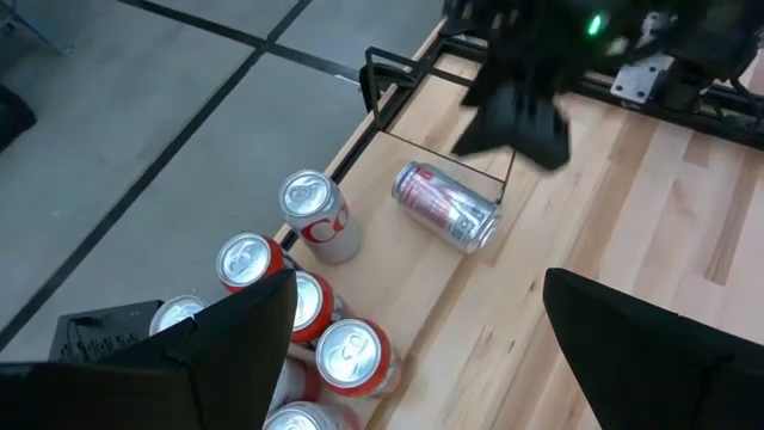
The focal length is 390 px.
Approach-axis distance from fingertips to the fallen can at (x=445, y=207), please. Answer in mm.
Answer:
317 millimetres
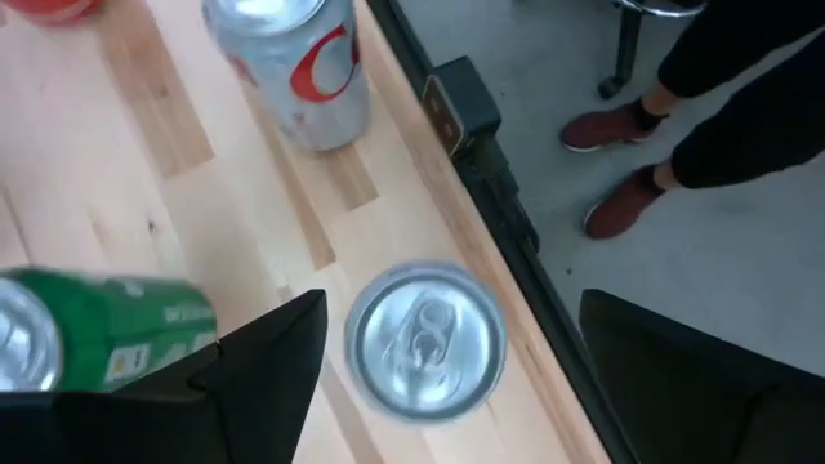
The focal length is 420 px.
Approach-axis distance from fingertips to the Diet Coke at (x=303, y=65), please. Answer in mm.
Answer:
107 millimetres
